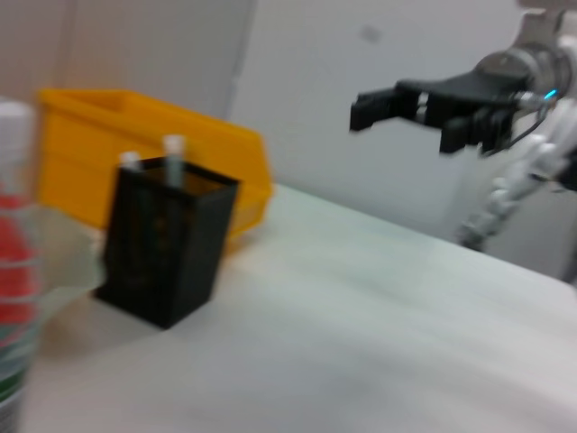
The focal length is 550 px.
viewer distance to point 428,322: 551 millimetres
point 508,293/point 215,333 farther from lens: point 508,293
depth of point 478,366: 490 millimetres
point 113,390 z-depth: 342 millimetres
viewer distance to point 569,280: 2024 millimetres
